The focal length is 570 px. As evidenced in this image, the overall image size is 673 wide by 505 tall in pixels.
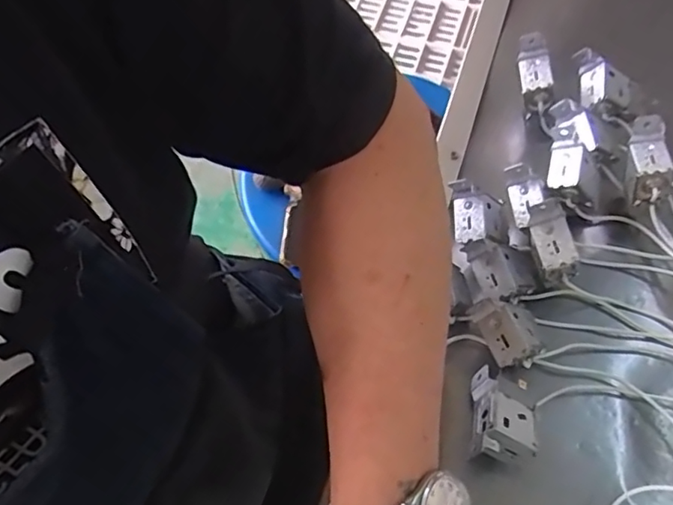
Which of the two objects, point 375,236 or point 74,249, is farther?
point 375,236

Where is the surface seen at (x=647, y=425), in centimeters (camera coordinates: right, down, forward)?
(20.3, 11.3, 34.6)

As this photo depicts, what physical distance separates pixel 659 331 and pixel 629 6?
2.103 ft

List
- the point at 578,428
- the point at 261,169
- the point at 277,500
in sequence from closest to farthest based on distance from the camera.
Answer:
the point at 261,169 → the point at 578,428 → the point at 277,500

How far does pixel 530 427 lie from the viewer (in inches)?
12.45

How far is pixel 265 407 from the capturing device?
0.408 metres

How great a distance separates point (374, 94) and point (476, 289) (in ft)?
0.531

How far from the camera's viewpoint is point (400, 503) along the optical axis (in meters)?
0.238

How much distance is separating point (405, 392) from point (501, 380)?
0.112 metres

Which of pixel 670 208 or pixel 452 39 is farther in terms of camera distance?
pixel 452 39

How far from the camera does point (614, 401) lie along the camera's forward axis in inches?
13.92

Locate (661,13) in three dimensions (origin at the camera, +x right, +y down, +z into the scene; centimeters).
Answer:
(43.7, -31.9, 75.9)

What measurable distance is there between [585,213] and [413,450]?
0.815ft

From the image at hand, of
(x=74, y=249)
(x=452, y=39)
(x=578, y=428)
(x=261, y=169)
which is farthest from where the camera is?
(x=452, y=39)

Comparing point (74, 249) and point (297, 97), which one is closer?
point (74, 249)

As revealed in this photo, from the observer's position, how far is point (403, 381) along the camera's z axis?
0.819 feet

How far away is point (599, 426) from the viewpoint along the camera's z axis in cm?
34.0

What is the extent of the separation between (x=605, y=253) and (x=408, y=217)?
210 millimetres

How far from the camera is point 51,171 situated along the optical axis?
207 millimetres

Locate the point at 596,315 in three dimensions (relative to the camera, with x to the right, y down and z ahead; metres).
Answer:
(0.182, 0.044, 0.381)

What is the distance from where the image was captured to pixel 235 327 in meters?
0.440

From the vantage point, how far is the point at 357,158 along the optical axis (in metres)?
0.269

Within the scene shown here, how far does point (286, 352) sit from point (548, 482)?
0.206 metres
